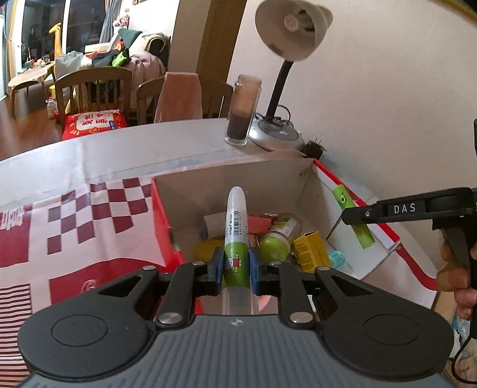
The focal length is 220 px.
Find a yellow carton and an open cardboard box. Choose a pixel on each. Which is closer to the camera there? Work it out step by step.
Yellow carton: at (310, 251), depth ≈ 28.6 cm
Open cardboard box: at (238, 176), depth ≈ 32.5 cm
Compare the depths: 28.6 < 32.5
Answer: yellow carton
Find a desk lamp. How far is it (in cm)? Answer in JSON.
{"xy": [291, 39], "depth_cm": 35.1}
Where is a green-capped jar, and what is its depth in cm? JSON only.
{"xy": [276, 243], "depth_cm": 29.5}
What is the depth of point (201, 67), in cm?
189.1
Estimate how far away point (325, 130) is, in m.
0.705
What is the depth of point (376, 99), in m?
0.518
